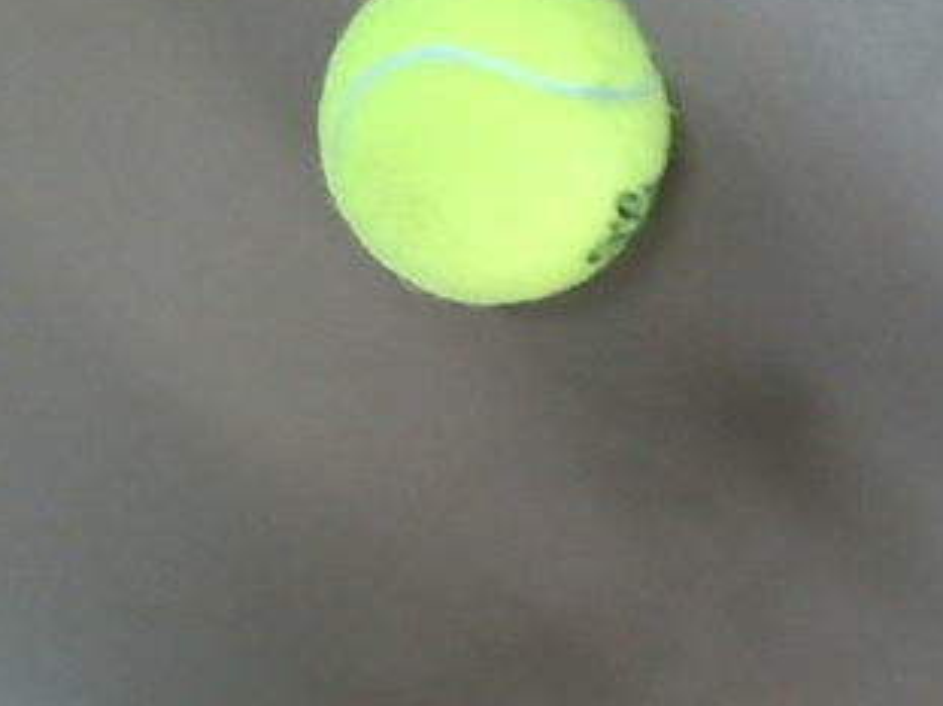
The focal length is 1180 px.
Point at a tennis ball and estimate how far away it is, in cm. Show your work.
Location: (489, 101)
Edges: (369, 0), (620, 251)
Size in pixels = √((620 − 369)² + (251 − 0)²) = 355 px
Actual size ≈ 6.3 cm
Depth = focal length × actual size ÷ size in pixels = 1180 × 6.3 ÷ 355 = 20.9 cm
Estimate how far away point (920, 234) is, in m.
0.251
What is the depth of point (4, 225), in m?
0.288
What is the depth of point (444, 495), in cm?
28.8
